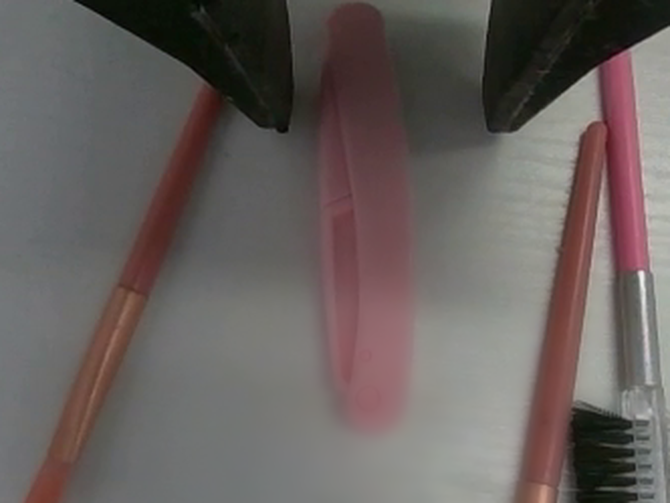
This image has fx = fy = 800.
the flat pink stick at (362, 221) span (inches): 3.1
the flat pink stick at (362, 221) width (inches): 0.6
